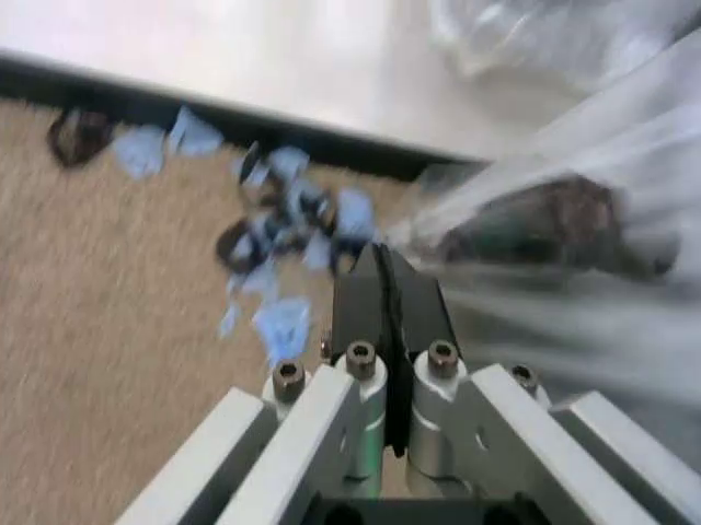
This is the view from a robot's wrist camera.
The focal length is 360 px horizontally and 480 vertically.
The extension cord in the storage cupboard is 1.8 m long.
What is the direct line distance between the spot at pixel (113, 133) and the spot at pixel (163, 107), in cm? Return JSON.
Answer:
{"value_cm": 6.7}
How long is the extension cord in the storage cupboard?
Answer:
1.8 m
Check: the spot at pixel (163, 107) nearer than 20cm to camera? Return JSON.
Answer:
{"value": false}
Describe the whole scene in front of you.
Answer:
Your gripper points towards a tan, carpet-like surface with light blue scraps and dark pieces scattered over it. A black edge runs beside a pale, shiny surface at the top, and on the right there is translucent plastic with something dark inside or behind it. The view is rather blurry.
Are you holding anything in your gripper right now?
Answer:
No, your gripper's jaws look closed with nothing visible between them.
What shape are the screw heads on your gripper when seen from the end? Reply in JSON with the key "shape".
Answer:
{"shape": "round"}
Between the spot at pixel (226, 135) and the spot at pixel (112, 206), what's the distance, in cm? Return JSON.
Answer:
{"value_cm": 14.5}
